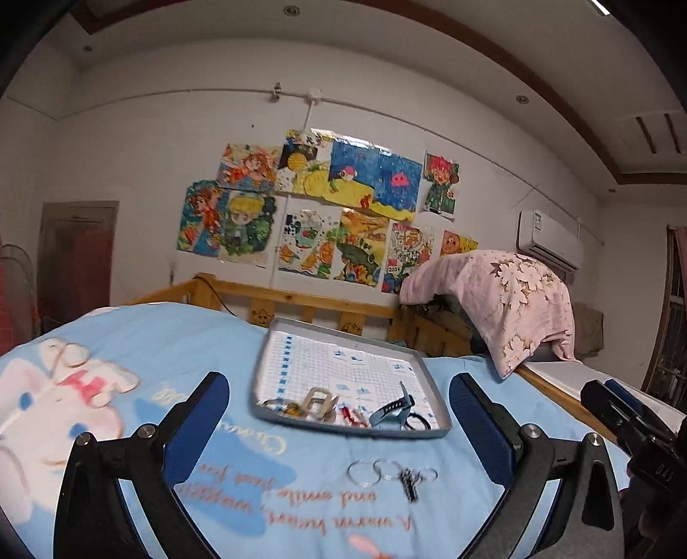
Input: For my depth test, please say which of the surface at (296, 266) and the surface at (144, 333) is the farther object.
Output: the surface at (296, 266)
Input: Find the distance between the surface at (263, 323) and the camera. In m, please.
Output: approx. 1.28 metres
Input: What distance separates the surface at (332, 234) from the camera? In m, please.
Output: approx. 1.30 metres
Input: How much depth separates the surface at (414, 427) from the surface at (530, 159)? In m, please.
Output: approx. 0.99 metres
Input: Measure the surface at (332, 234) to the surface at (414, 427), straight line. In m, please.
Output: approx. 1.05 metres
